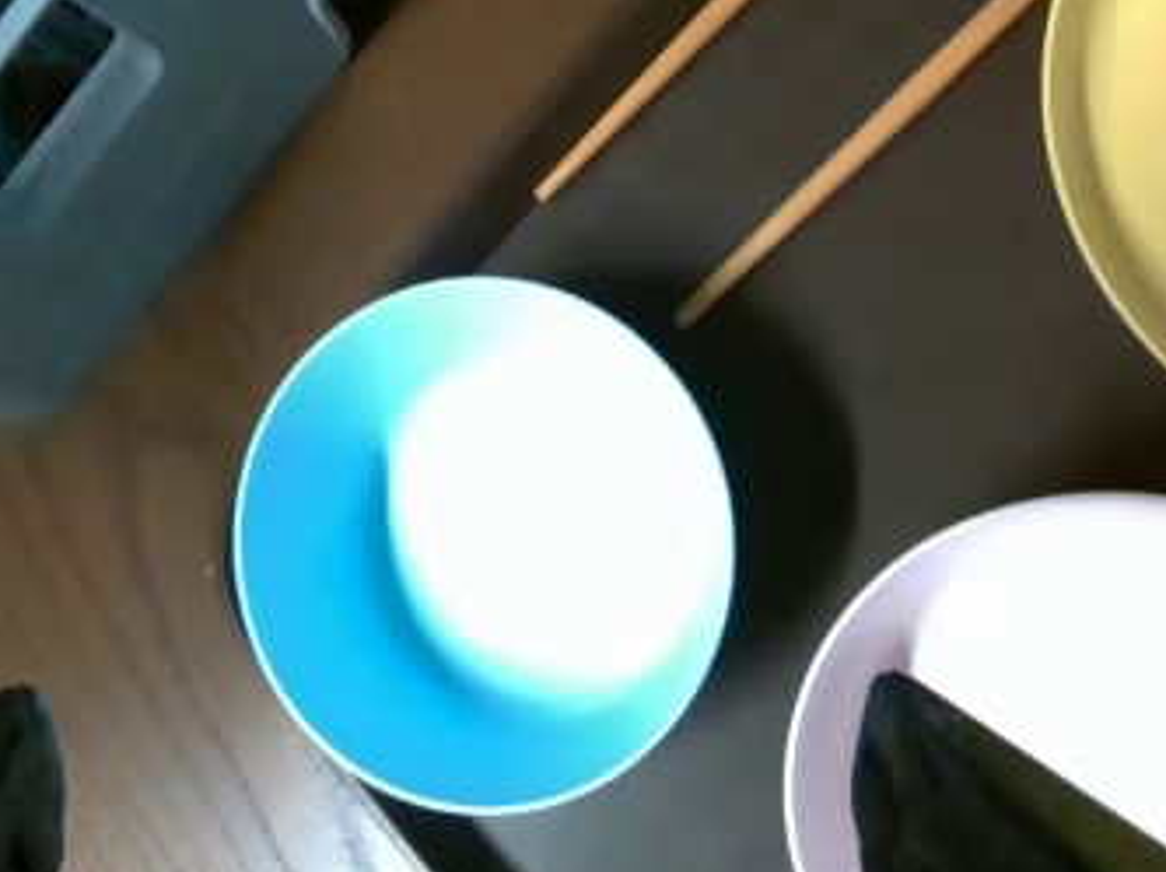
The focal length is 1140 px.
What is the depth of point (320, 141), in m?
0.342
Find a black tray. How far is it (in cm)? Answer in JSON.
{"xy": [922, 376], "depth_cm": 26.7}
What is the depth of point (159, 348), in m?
0.355
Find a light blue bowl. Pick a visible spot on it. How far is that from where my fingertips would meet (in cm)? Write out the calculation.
Where the fingertips would meet: at (432, 783), depth ≈ 9.5 cm
Light blue bowl: at (481, 506), depth ≈ 30.1 cm
Forward = object depth - fingertip depth = 30.1 - 9.5 = 20.6 cm
Right of the fingertips ≈ 1.3 cm
Down from the fingertips ≈ 0.2 cm
Straight-line distance = sqrt(forward^2 + right^2 + down^2) = sqrt(20.6^2 + 1.3^2 + 0.2^2) = 20.6 cm
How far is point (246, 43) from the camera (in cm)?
30.6
